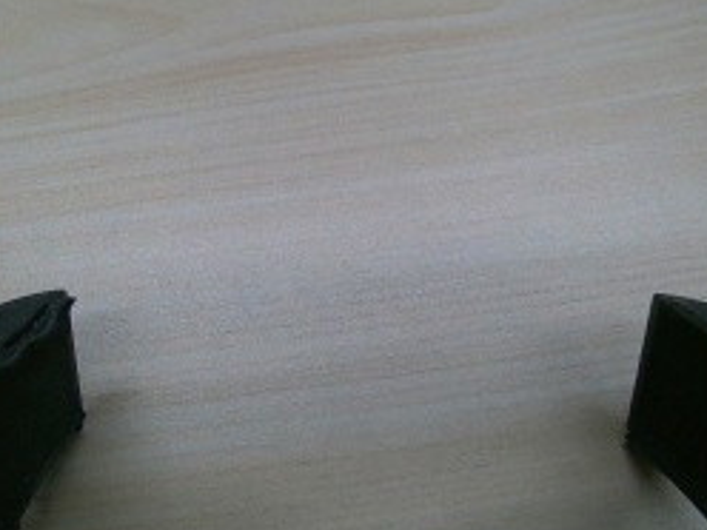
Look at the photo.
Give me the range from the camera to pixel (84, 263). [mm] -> 110 millimetres
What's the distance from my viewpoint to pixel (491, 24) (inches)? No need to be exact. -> 6 inches
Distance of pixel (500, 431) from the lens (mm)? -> 101 millimetres
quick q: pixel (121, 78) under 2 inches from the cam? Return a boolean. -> false
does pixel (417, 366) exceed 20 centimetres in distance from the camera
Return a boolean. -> false
